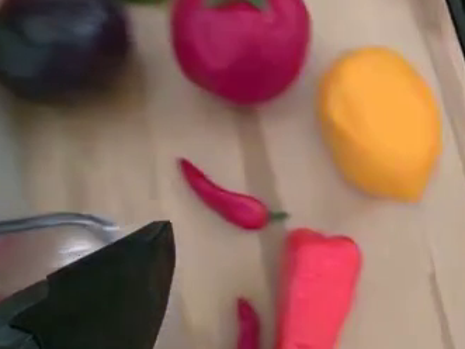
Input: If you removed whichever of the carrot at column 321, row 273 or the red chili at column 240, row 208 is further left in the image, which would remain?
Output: the carrot
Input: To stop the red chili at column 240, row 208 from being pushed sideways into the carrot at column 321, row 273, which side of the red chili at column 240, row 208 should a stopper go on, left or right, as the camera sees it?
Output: right
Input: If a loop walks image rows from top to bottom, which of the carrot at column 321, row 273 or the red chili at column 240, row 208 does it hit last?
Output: the carrot
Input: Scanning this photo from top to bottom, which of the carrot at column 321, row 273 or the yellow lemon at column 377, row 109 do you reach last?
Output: the carrot
